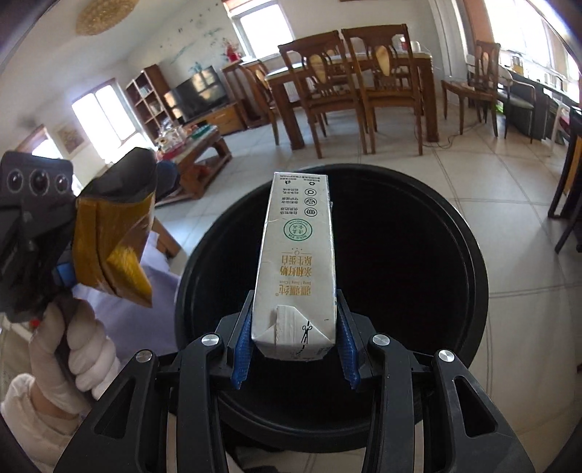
How far back from the lens is the surface at (248, 74)? approx. 5.5 feet
Of the surface at (172, 252) and the surface at (162, 274), which sits deeper in the scene? the surface at (172, 252)
Do you think the surface at (477, 176) or the surface at (172, 105) is closer to the camera? the surface at (477, 176)
